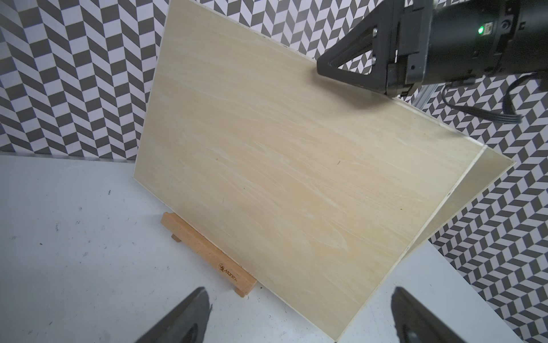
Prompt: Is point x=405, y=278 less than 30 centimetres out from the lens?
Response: no

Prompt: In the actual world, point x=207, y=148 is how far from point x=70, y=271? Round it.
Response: 26 centimetres

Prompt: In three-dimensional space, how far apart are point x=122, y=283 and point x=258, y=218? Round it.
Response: 23 centimetres

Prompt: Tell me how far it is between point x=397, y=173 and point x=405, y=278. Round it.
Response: 42 centimetres

